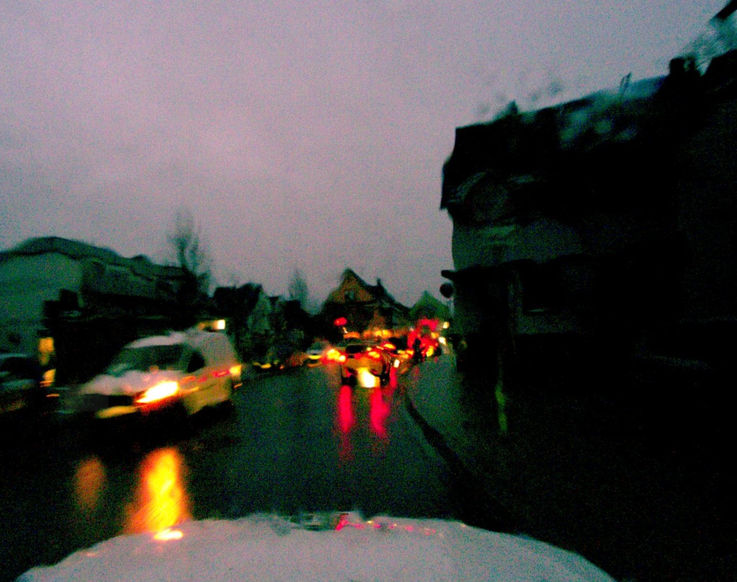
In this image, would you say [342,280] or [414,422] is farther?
[342,280]

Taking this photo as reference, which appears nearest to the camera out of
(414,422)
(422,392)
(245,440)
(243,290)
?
(245,440)

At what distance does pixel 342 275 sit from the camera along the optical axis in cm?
7673

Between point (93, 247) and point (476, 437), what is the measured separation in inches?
1598

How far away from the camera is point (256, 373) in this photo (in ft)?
85.2

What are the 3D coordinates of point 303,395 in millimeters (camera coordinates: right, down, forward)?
(-1851, 2903, 12833)

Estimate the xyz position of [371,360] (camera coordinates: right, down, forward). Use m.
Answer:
(0.07, 2.58, 17.64)

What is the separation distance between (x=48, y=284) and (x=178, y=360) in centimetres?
3283

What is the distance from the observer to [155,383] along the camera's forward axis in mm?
7793

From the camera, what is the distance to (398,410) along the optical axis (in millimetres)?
10002

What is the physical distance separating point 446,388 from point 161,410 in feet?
26.8

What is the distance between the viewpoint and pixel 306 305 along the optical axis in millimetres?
32445

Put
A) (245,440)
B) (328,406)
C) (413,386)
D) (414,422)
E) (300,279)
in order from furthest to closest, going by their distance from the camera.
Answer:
(300,279), (413,386), (328,406), (414,422), (245,440)

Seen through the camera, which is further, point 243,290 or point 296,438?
point 243,290

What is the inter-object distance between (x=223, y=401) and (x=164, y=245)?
11.1m

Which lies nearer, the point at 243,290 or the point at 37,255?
the point at 37,255

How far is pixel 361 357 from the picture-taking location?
17.6 metres

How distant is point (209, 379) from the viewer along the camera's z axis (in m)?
9.46

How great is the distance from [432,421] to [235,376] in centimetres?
528

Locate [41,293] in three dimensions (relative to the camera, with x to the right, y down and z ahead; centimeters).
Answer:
(-2555, 13, 3384)

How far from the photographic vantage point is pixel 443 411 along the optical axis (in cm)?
964

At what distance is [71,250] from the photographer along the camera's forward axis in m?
35.6

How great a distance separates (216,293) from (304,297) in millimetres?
14312
